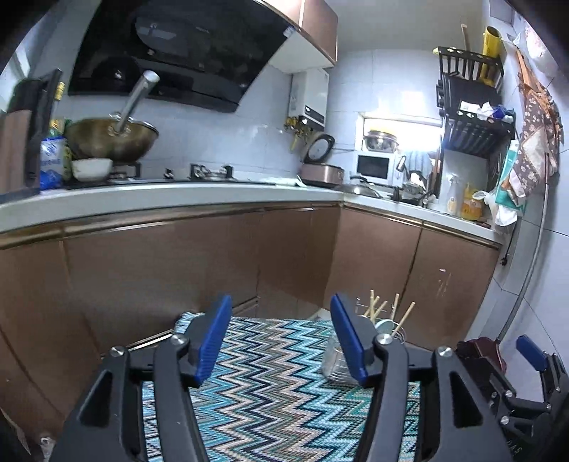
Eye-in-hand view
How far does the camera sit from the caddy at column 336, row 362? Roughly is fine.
Depth: 360 mm.

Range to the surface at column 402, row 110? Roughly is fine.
It's 1270 mm away.

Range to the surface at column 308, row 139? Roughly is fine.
Maybe 1568 mm.

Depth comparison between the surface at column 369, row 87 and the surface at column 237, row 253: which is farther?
The surface at column 369, row 87 is further away.

